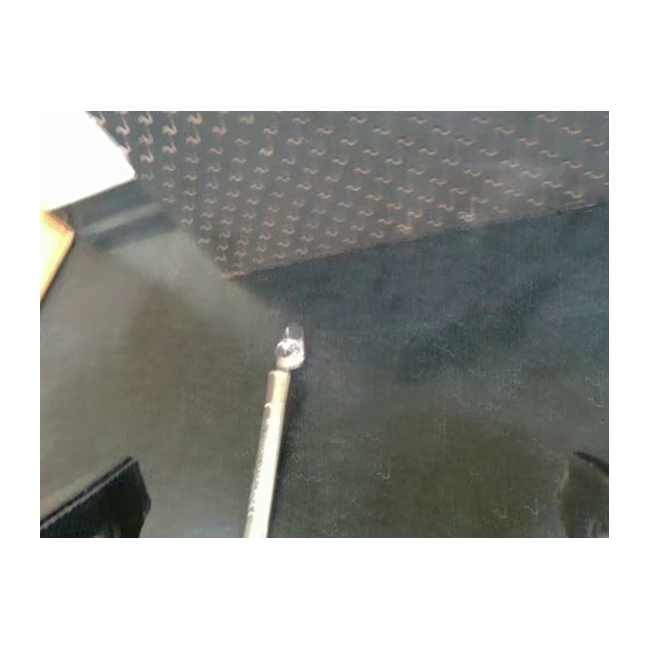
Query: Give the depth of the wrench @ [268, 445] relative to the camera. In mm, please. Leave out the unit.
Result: 330
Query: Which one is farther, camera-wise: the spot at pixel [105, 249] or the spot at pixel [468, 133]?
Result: spot at pixel [105, 249]
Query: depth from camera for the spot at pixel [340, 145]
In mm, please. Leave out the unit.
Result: 316
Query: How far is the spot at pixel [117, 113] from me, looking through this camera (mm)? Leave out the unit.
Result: 330
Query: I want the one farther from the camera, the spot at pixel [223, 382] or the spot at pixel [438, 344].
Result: spot at pixel [223, 382]
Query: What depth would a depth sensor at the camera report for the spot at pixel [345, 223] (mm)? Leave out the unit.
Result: 374
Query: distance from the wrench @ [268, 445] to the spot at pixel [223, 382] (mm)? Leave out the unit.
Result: 84
